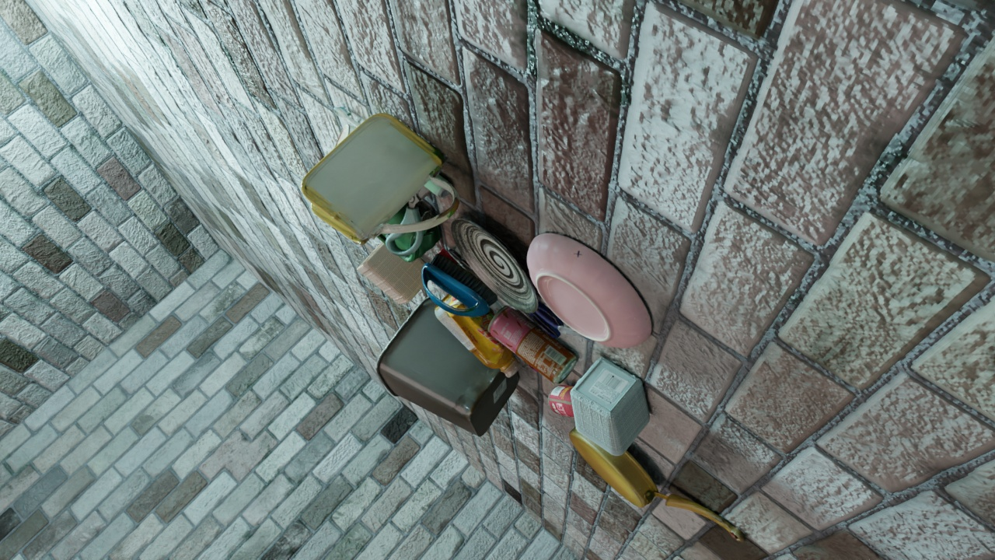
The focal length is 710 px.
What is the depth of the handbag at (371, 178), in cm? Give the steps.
Opposite edges: (339, 232), (431, 144)
Physical span parallel to the image plane ≈ 16.4 cm
Span in the image = √((431 − 339)² + (232 − 144)²) = 127 px
Distance = focal length × physical span / span in the image = 710 × 16.4 / 127 = 91.7 cm
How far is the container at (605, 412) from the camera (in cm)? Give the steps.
Opposite edges: (576, 381), (641, 430)
Physical span parallel to the image plane ≈ 12.2 cm
Span in the image = √((641 − 576)² + (430 − 381)²) = 81 px
Distance = focal length × physical span / span in the image = 710 × 12.2 / 81 = 106.9 cm
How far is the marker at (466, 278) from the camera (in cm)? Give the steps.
Opposite edges: (435, 255), (497, 299)
Physical span parallel to the image plane ≈ 12.9 cm
Span in the image = √((497 − 435)² + (299 − 255)²) = 76 px
Distance = focal length × physical span / span in the image = 710 × 12.9 / 76 = 120.5 cm
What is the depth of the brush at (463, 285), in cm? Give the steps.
Opposite edges: (423, 265), (488, 314)
Physical span parallel to the image plane ≈ 13.2 cm
Span in the image = √((488 − 423)² + (314 − 265)²) = 81 px
Distance = focal length × physical span / span in the image = 710 × 13.2 / 81 = 115.7 cm
